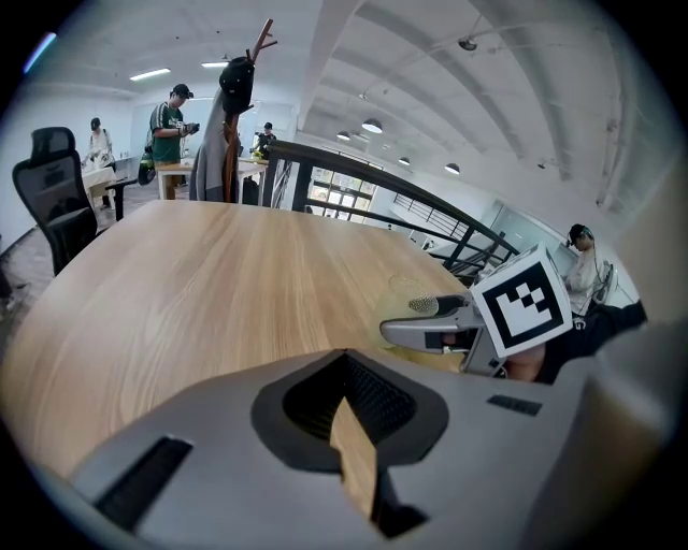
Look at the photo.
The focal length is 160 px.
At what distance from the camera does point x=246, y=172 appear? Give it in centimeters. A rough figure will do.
124

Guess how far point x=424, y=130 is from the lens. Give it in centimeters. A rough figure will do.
407

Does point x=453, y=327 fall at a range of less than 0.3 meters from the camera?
yes

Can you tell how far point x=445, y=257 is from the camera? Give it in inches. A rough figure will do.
51

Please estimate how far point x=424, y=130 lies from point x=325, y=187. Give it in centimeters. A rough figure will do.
459

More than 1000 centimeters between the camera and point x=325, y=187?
no

